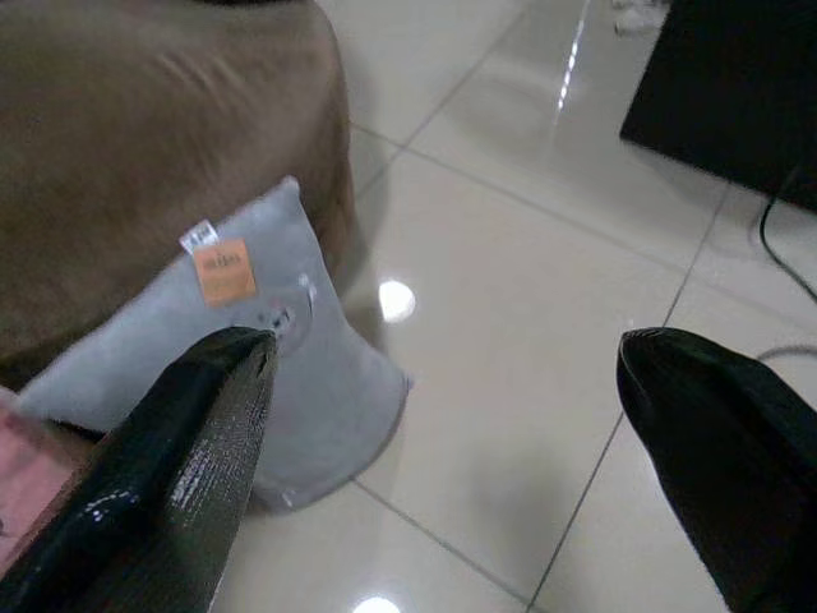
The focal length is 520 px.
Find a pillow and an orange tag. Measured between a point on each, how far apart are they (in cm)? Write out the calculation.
Pillow: at (338, 396), depth ≈ 57.2 cm
Orange tag: at (222, 262), depth ≈ 43.5 cm
Offset across the image ≈ 15.9 cm
Depth offset = 57.2 - 43.5 = 13.7 cm
Straight-line distance = √(offset across the image² + depth offset²) = √(15.9² + 13.7²) = 21.0 cm
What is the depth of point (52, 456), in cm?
48.3
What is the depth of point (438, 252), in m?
0.895
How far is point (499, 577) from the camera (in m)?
0.653
